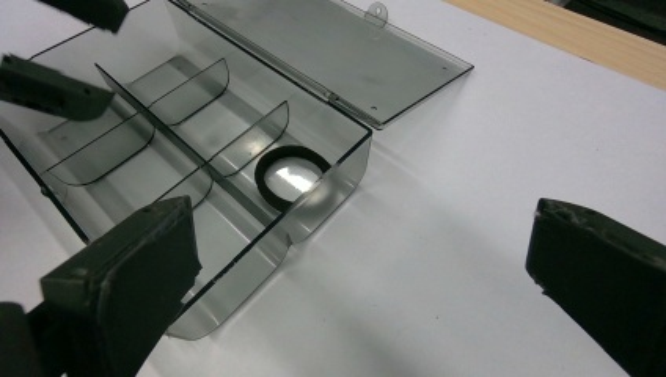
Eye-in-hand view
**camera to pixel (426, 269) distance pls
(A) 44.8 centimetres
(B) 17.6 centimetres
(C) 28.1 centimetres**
(B)

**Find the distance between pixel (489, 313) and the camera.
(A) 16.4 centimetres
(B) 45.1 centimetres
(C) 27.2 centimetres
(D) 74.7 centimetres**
(A)

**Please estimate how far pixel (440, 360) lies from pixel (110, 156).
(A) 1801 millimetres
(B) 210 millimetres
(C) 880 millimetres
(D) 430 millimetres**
(B)

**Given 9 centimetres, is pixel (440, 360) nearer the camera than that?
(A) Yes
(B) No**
(B)

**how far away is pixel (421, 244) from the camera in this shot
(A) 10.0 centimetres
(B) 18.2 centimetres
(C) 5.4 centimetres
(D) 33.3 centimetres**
(B)

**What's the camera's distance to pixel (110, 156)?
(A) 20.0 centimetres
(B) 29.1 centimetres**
(A)

